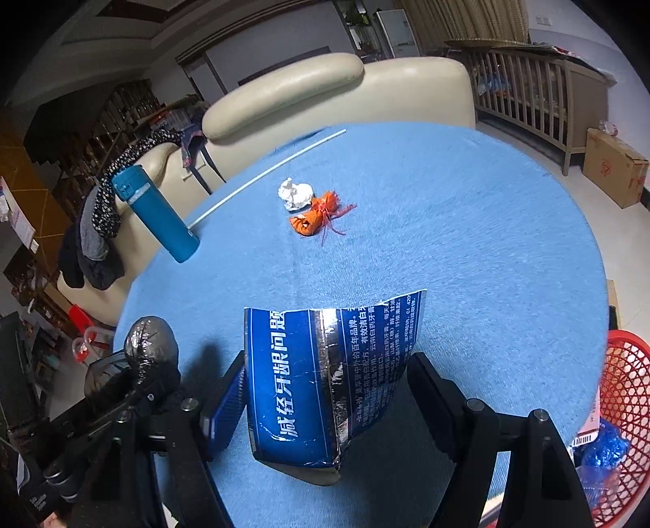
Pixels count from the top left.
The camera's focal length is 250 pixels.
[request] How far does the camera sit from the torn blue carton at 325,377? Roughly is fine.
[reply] ~9 cm
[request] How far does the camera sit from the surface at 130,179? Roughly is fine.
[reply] ~30 cm
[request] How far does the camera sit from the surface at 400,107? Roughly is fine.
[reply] ~60 cm
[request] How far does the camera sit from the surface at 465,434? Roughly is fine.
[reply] ~6 cm
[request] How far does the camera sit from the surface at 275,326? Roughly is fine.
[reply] ~10 cm
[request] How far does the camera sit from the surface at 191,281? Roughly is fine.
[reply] ~38 cm
